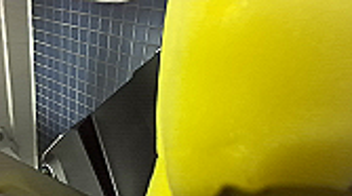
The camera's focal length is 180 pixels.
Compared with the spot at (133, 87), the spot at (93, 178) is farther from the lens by 78mm.
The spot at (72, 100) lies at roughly 807mm from the camera.
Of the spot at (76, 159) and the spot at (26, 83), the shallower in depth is the spot at (76, 159).
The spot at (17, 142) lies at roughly 940mm from the camera.
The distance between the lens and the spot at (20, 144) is 951mm.
